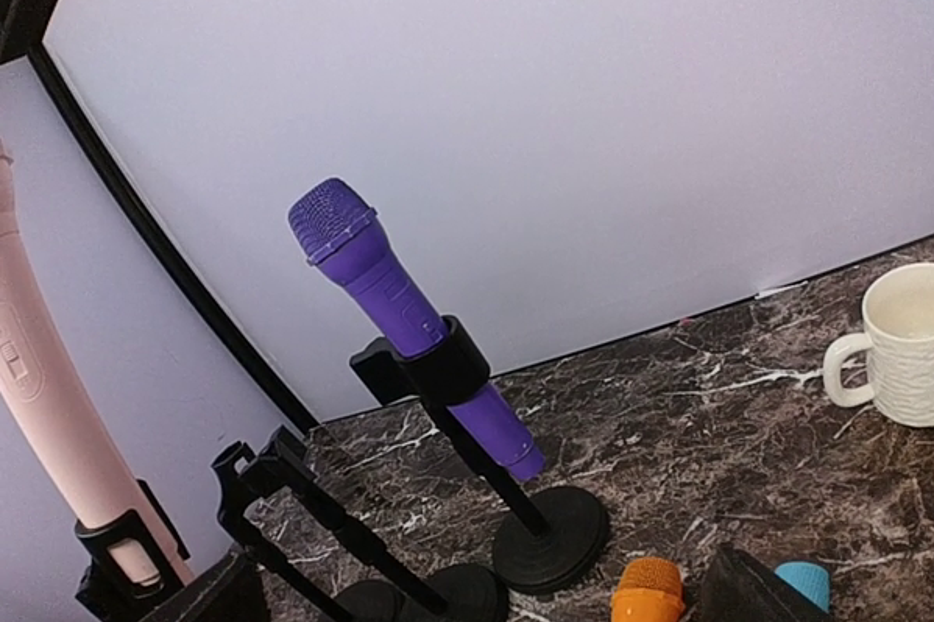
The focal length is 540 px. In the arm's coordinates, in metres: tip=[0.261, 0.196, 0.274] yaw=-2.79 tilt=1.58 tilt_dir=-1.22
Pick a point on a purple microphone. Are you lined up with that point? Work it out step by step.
Purple microphone: at (398, 309)
Spot straight below the gripper: below the picture
Offset right in the picture ≈ -0.062 m
Offset up in the picture ≈ 0.212 m
Picture right, in the arm's axes = (cos(yaw), sin(yaw)) = (cos(-2.79), sin(-2.79)) = (-0.939, -0.344)
Picture up, in the arm's axes = (-sin(yaw), cos(yaw)) = (0.344, -0.939)
Move = offset right × picture right + offset up × picture up = -0.062 × (-0.939, -0.344) + 0.212 × (0.344, -0.939) = (0.131, -0.178) m
Target = tip + move = (0.261, 0.196) + (0.131, -0.178) = (0.392, 0.018) m
Length of the move = √(0.131² + (-0.178)²) = 0.221 m
Lined up (within 0.02 m)? 0.221 ≥ 0.02, so no
